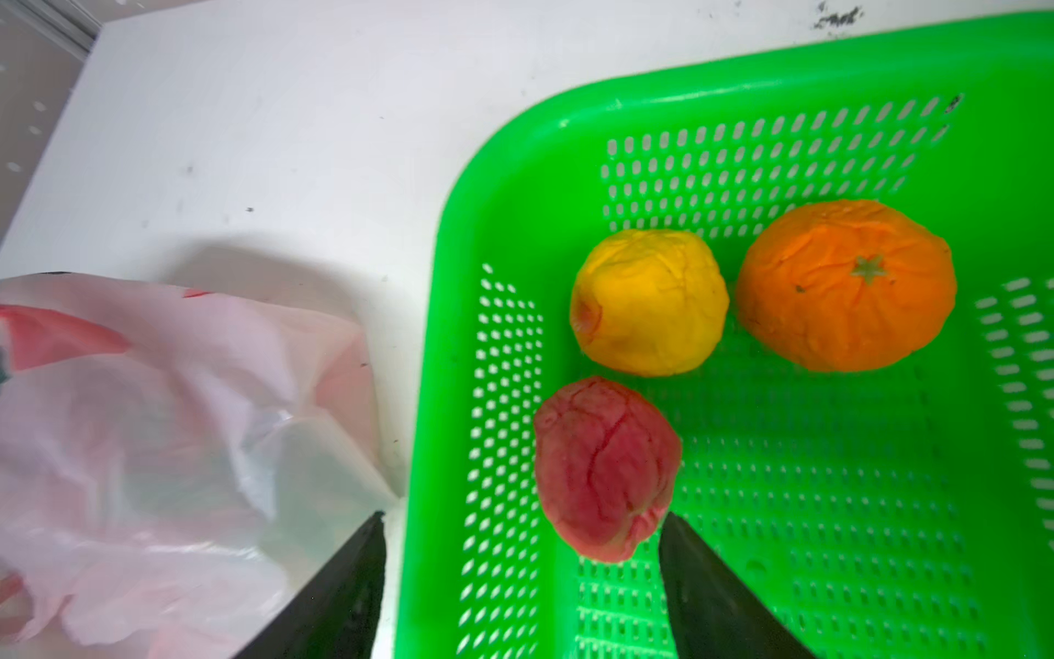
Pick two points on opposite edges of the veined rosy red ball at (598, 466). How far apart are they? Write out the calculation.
True size ≈ 6.1 cm
Opposite edges: (549, 520), (655, 407)
Size in pixels = √((655 − 549)² + (520 − 407)²) = 155 px
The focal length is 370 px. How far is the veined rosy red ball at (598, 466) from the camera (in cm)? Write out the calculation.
Distance from the camera = focal length × true size / size in pixels = 370 × 6.1 / 155 = 14.6 cm
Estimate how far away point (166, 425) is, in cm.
16.9
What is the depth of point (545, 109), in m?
0.158
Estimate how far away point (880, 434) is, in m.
0.179
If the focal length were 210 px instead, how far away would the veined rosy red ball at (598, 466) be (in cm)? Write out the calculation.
Distance from the camera = focal length × true size / size in pixels = 210 × 6.1 / 155 = 8.3 cm
